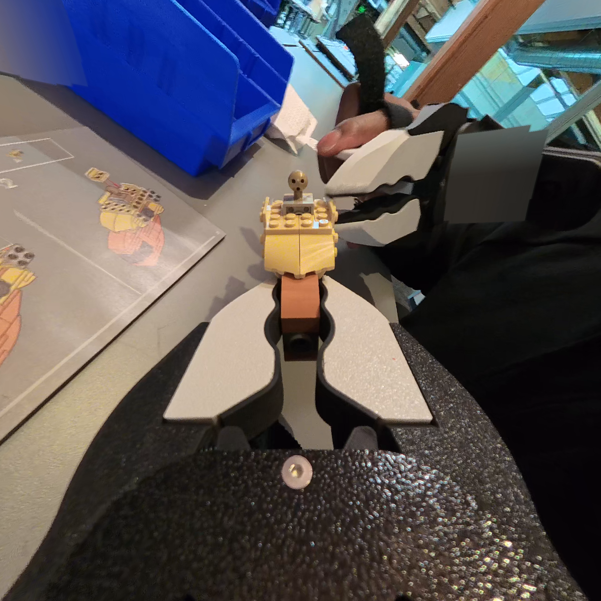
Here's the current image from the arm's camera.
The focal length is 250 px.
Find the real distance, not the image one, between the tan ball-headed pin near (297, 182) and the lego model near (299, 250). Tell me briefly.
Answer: Close to 4 centimeters.
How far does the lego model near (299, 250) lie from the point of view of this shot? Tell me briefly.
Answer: The camera is 11 centimeters from the lego model near (299, 250).
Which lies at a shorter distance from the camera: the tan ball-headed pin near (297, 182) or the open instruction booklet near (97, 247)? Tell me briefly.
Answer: The tan ball-headed pin is closer to the camera.
